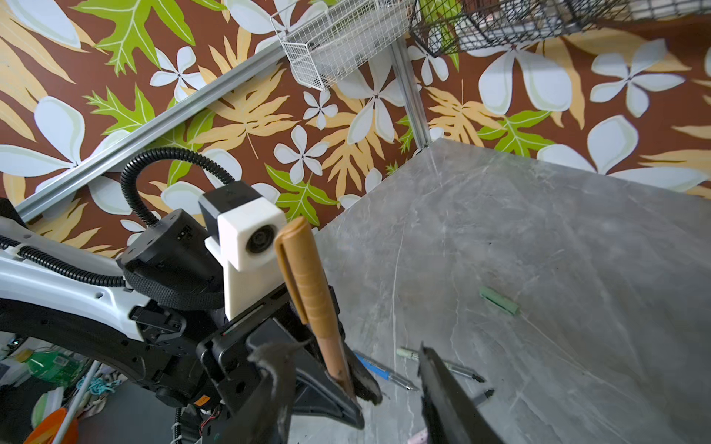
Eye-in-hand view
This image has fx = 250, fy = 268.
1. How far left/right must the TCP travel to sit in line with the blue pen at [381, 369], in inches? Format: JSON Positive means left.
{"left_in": -1.7}
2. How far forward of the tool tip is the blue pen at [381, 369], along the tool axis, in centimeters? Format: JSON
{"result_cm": 18.4}
